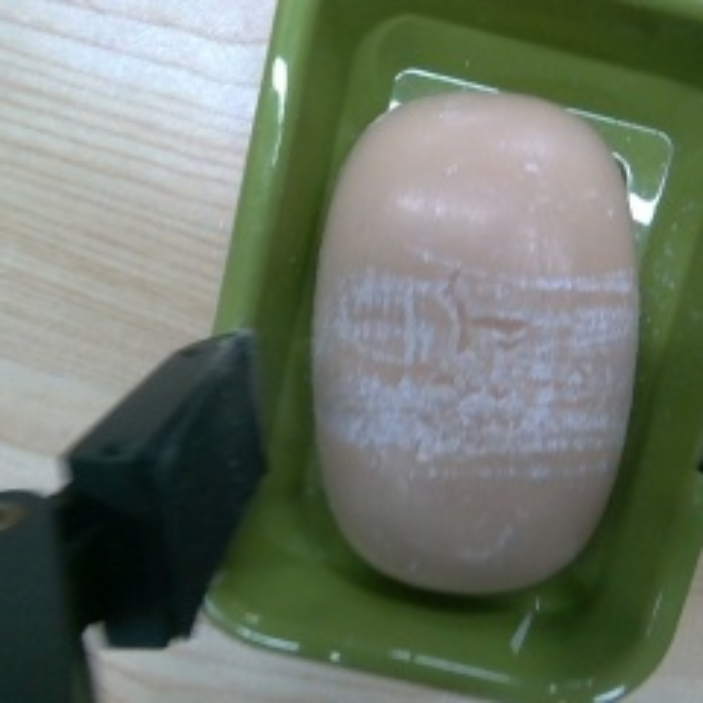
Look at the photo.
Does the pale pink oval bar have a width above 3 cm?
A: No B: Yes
B
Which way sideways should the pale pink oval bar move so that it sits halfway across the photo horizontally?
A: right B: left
B
